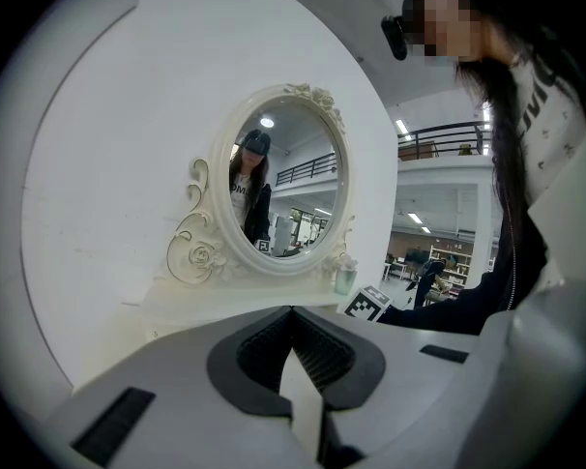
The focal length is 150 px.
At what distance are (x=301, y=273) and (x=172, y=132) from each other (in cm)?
55.8

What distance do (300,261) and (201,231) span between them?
0.318m

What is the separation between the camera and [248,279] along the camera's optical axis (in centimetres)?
40.0

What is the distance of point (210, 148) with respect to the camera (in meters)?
0.302

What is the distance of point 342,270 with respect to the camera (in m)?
0.491

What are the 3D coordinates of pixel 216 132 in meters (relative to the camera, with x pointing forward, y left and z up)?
(0.305, 0.198, 0.261)

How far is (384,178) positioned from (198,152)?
95.6 cm

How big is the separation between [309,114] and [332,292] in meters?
0.675

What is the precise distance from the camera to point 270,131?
0.394 meters

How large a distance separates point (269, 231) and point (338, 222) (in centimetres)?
28.5

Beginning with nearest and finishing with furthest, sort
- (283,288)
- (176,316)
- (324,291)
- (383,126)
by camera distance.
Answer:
(176,316), (283,288), (324,291), (383,126)

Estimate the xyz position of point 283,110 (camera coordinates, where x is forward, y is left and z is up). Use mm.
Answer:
(397, 31, 411)

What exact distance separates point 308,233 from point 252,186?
0.855ft

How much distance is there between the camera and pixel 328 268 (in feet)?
1.863

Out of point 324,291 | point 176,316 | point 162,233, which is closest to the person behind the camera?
point 176,316

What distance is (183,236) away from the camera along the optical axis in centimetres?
29.5

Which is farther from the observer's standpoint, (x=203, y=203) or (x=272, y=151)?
(x=272, y=151)

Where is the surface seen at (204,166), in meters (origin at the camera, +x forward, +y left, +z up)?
(0.291, 0.205, 0.157)

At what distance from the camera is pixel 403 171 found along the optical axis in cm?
225.6

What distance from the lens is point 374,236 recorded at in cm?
78.5

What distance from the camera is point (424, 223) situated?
3740 mm

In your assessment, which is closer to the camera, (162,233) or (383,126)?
(162,233)

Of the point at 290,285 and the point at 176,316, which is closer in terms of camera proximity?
the point at 176,316
